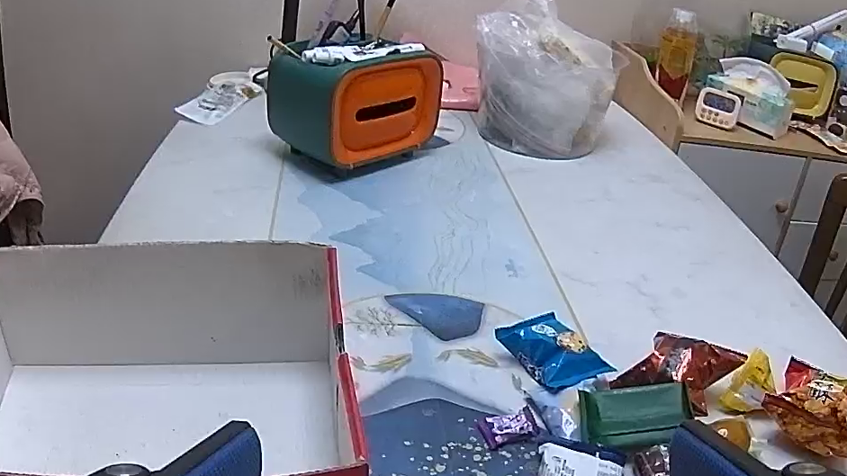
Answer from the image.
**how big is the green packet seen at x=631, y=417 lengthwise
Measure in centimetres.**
8.2

